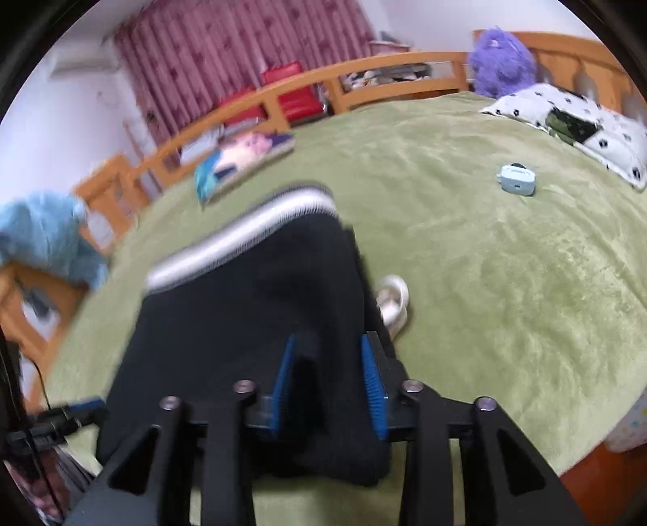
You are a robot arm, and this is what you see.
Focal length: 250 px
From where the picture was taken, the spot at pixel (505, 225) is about 0.238 meters away.
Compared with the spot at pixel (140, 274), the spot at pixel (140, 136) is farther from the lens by 1.265 meters.
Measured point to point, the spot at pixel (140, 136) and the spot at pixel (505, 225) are 3.026 meters apart.
